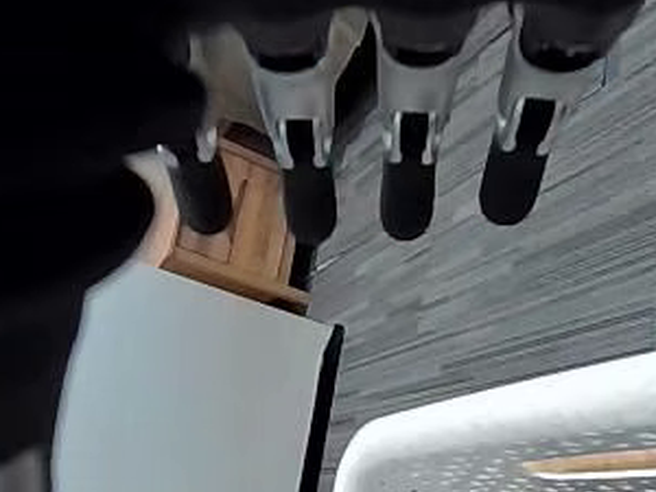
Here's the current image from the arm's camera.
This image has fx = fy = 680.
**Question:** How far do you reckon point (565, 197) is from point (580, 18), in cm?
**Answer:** Estimated: 93.7 centimetres.

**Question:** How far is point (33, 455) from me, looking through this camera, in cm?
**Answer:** 7.8 centimetres or so.

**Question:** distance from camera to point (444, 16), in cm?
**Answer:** Approximately 8.2 centimetres.

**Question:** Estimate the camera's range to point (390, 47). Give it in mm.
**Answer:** Estimated at 133 millimetres.

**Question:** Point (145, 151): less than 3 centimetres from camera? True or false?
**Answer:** False.

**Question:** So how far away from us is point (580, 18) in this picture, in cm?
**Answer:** I'd estimate 8.8 centimetres.

